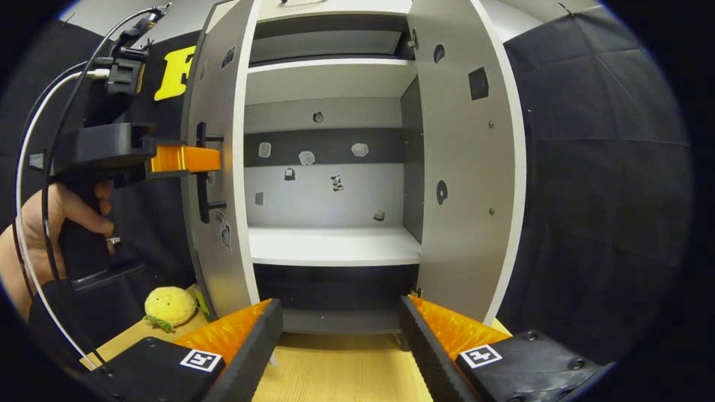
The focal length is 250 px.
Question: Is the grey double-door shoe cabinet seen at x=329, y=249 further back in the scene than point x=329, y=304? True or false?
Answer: false

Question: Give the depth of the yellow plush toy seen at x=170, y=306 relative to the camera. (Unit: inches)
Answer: 21.3

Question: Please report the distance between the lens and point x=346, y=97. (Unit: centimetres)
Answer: 67.7

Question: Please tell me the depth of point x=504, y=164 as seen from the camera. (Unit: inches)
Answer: 7.6

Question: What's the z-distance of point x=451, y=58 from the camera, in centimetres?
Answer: 25.5

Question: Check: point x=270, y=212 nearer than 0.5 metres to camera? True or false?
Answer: false

